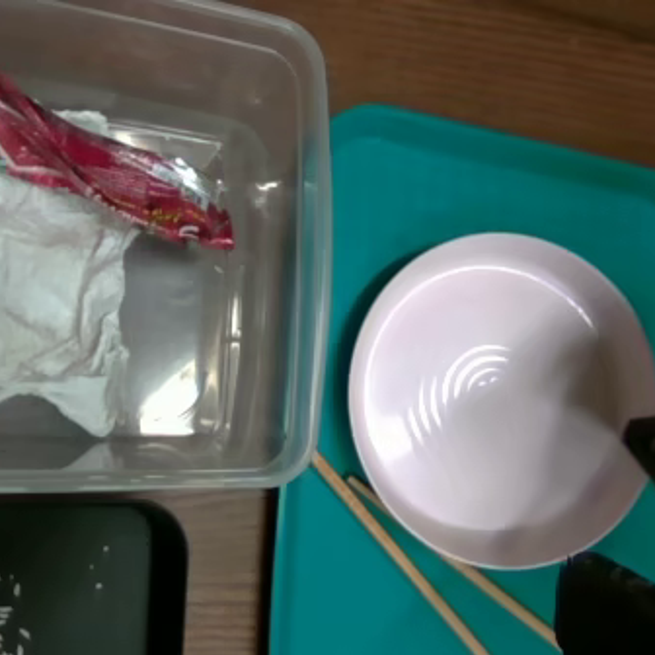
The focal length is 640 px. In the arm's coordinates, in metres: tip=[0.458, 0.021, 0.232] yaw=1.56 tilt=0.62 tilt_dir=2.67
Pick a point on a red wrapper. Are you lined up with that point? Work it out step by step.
Red wrapper: pixel (14, 137)
Spot straight below the gripper: (116, 466)
Error right in the picture ≈ -0.051 m
Error up in the picture ≈ 0.146 m
Picture right, in the arm's axes = (cos(yaw), sin(yaw)) = (cos(1.56), sin(1.56)) = (0.011, 1.000)
Picture up, in the arm's axes = (-sin(yaw), cos(yaw)) = (-1.000, 0.011)
Move = error right × picture right + error up × picture up = -0.051 × (0.011, 1.000) + 0.146 × (-1.000, 0.011) = (-0.147, -0.049) m
Goal = tip + move = (0.458, 0.021) + (-0.147, -0.049) = (0.311, -0.028) m
Distance to move = √((-0.147)² + (-0.049)²) = 0.155 m
Lined up (within 0.02 m)? 0.155 ≥ 0.02, so no
